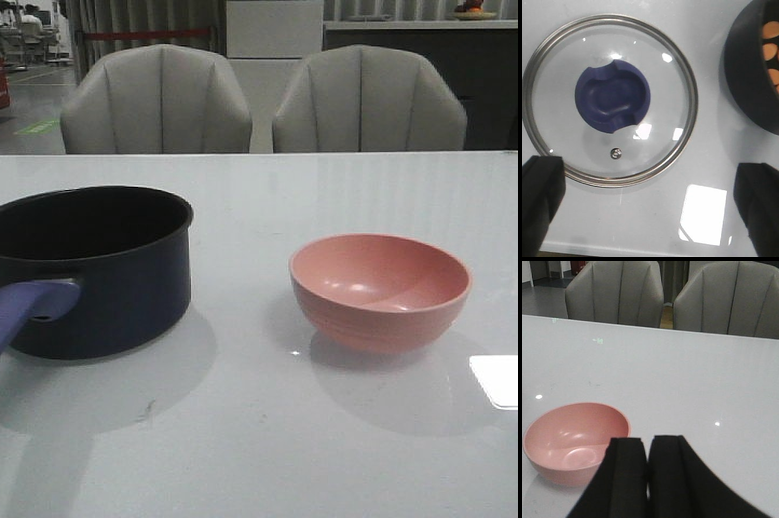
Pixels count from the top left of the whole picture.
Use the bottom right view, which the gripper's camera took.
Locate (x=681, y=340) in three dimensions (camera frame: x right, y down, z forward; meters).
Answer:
(0.088, -0.138, 0.814)

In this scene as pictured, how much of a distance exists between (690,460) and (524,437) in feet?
1.00

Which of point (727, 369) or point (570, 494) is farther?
point (727, 369)

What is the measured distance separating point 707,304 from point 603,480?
1.24 m

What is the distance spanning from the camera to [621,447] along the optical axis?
109 mm

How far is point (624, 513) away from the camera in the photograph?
0.08m

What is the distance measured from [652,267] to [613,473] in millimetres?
1322

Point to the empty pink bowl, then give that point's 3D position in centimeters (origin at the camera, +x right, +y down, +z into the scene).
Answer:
[575, 442], at (-10.7, 7.5, 40.6)

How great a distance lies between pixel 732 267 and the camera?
3.957 ft

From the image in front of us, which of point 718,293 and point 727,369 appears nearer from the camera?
point 727,369

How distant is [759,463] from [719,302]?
0.96m

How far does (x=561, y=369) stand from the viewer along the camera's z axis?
2.096ft

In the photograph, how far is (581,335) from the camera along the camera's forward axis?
2.744ft

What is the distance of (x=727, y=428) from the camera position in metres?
0.47

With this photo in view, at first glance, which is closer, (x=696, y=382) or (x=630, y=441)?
(x=630, y=441)

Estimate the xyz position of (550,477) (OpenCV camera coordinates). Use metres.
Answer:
(-0.115, 0.101, 0.331)

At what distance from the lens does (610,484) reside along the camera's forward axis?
90mm

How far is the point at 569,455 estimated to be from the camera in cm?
39.2
